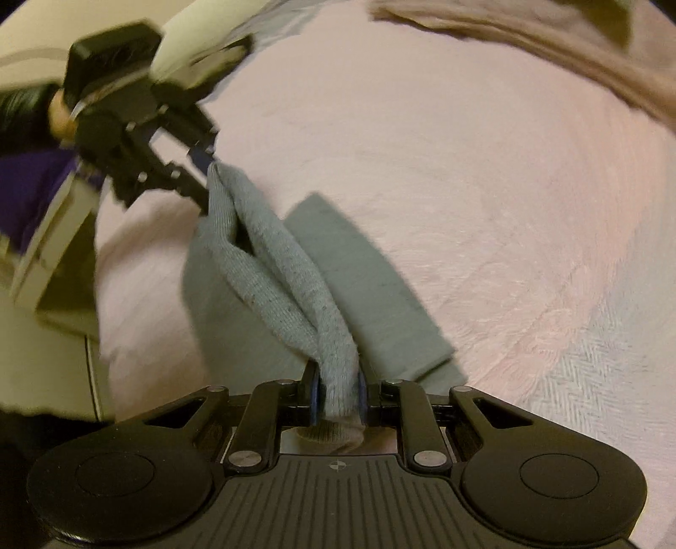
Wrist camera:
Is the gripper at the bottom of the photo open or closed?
It is mostly closed, with its fingers pinched together.
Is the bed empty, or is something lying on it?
Something is lying on the bed, so it isn't empty.
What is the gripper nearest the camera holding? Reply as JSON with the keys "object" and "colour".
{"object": "cloth", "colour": "grey"}
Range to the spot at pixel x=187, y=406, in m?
0.078 m
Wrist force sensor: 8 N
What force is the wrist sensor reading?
The wrist force sensor reads 8 N.
